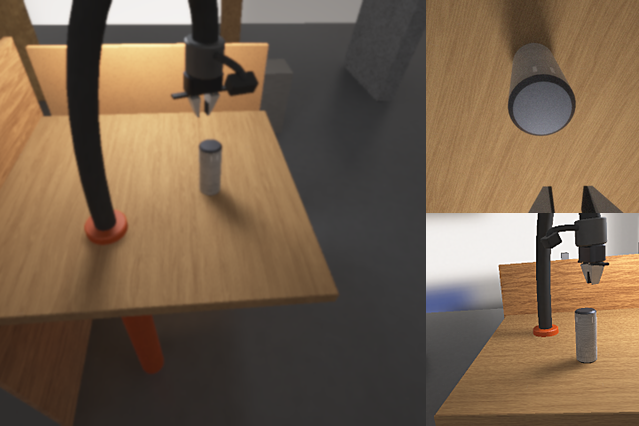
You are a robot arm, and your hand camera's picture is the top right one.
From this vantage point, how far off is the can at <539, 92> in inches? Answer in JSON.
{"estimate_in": 6.6}

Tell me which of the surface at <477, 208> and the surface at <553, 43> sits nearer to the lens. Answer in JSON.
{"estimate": "surface at <553, 43>"}

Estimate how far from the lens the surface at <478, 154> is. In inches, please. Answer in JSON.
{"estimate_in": 13.9}

